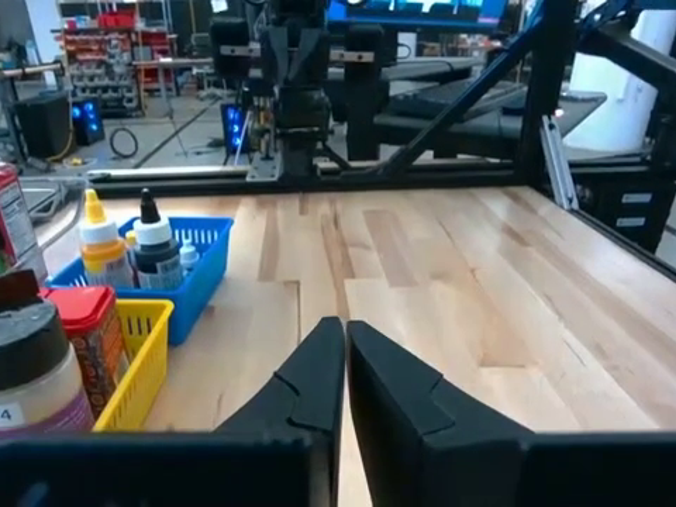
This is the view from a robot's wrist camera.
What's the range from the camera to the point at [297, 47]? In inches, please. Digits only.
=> 19.4
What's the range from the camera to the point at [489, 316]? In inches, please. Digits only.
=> 16.0
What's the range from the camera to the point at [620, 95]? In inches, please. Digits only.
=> 145.9
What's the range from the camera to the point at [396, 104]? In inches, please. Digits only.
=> 37.0
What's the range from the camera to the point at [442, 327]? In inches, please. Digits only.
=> 15.3
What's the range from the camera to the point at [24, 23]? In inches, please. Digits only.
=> 155.8
